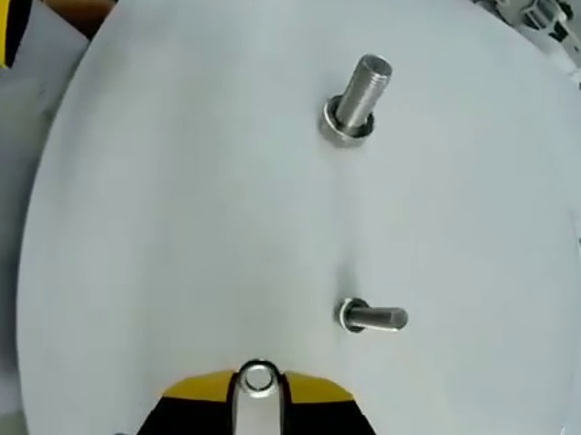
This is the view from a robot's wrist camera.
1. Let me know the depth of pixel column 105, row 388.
around 12.0 centimeters
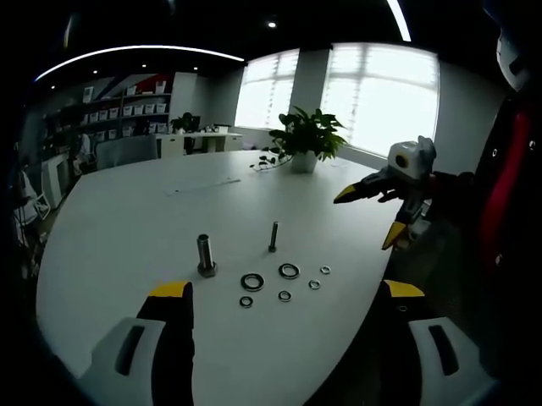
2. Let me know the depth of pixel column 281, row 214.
around 47.5 centimeters
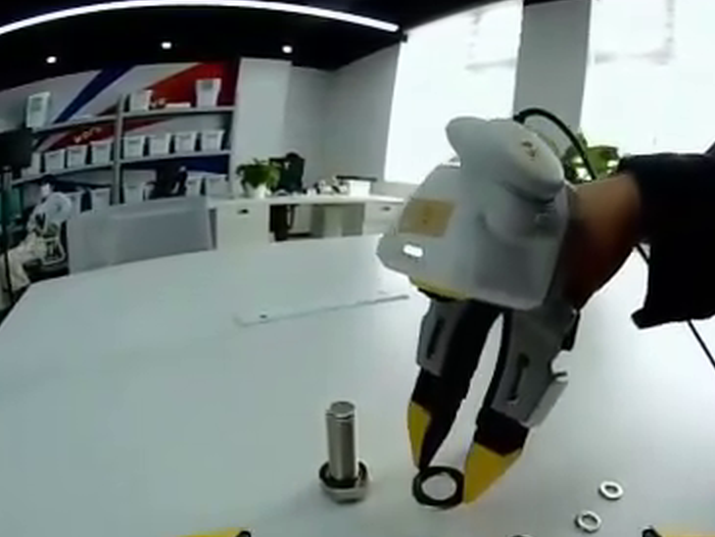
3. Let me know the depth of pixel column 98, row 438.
around 29.0 centimeters
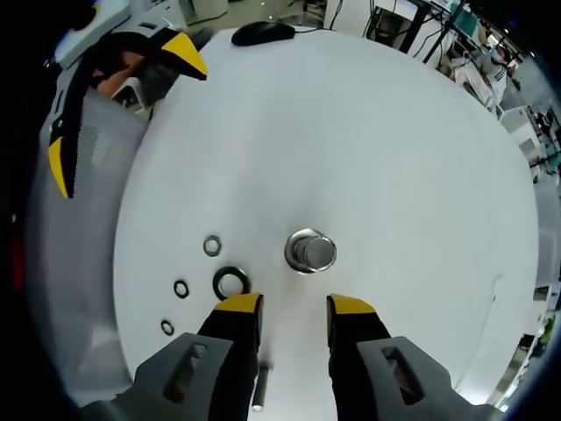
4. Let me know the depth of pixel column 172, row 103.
around 18.4 centimeters
